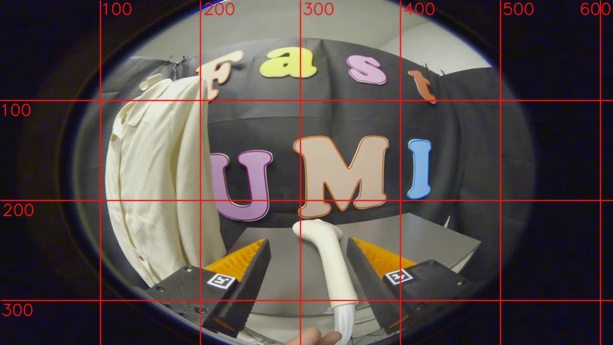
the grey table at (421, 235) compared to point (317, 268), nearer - Point (317, 268).
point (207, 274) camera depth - 6.3 cm.
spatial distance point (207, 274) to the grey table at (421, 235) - 41.6 cm.
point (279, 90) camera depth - 47.5 cm.
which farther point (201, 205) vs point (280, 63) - Point (280, 63).
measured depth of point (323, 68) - 47.8 cm.
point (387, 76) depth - 50.5 cm.
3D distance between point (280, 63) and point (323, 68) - 17.2 cm.
